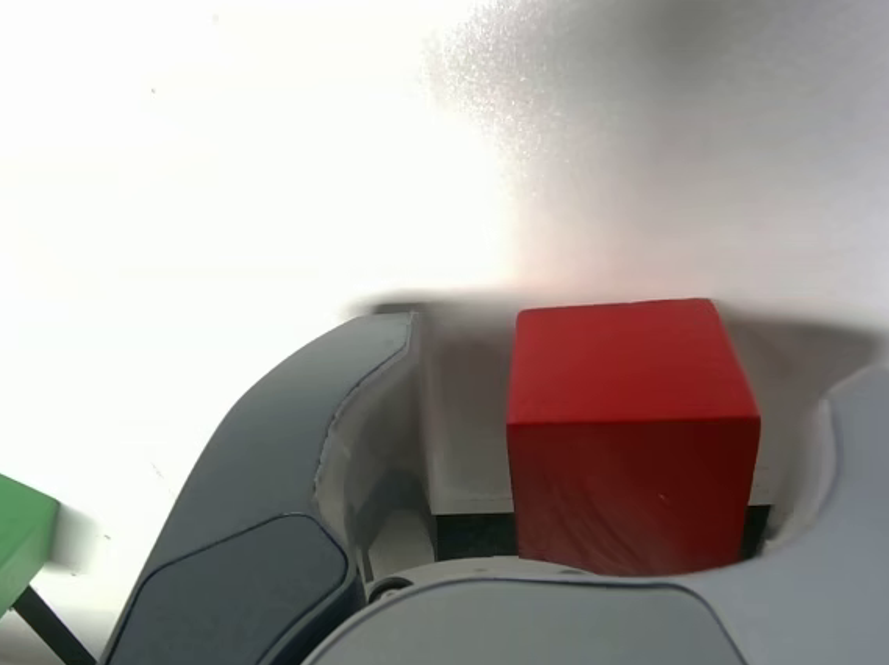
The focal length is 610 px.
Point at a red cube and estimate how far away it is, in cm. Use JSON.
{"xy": [630, 422], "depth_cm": 9.7}
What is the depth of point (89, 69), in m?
0.121
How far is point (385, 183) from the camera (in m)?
0.124
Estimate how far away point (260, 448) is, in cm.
8.6
